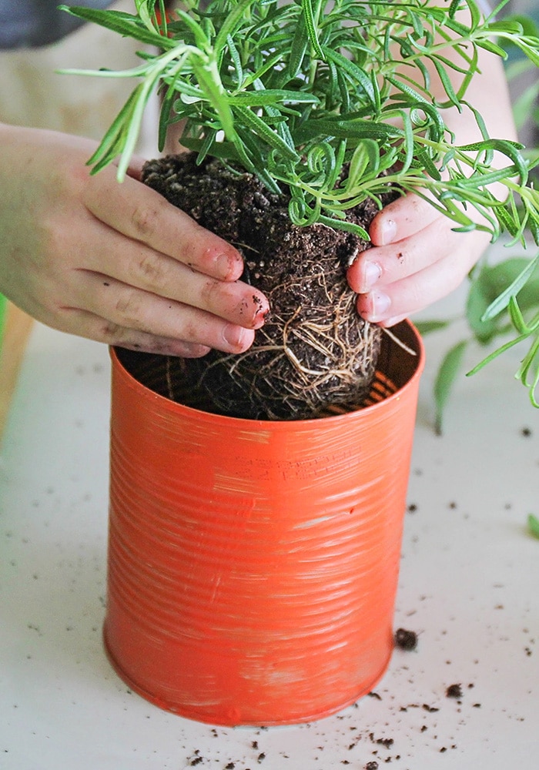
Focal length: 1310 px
Prompt: how wide would u say the painted metal can seen at 258,550 is
[mm] Tell me briefly.
Response: About 109mm, judging by the image.

Prompt: What's the green leaf seen at 118,24's width in mm? Tell me briefly.
Response: About 5mm across.

Prompt: What is the real-world size of the green leaf seen at 118,24 at its longest in mm? Tell me briefly.
Response: Around 33mm, longest side.

Prompt: Do you think the painted metal can seen at 258,550 or the green leaf seen at 118,24 is closer to the camera? Answer in a sentence.
Response: That's the green leaf.

